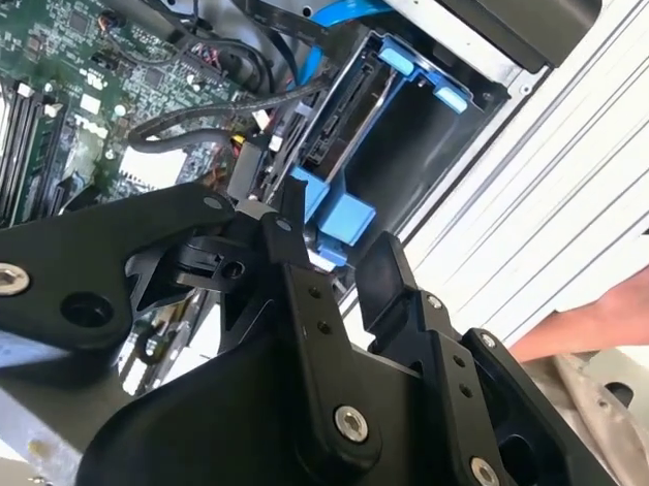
<question>Is the spot at pixel [389, 176] nearer to the point the photo was taken from than the spot at pixel [98, 295]?</question>
<answer>nope</answer>
<question>Compare the depth of the spot at pixel [310, 232] and the spot at pixel [519, 190]; which is closer to the camera?</question>
<answer>the spot at pixel [310, 232]</answer>
<question>distance camera the spot at pixel [47, 66]
Round it.</question>
<answer>31 centimeters</answer>
<question>Along the viewing direction, how far away is the spot at pixel [173, 62]? Round it.</question>
<answer>31 centimeters</answer>
<question>Compute the depth of the spot at pixel [334, 195] in camera coordinates. Round it.</question>
<answer>23 centimeters</answer>
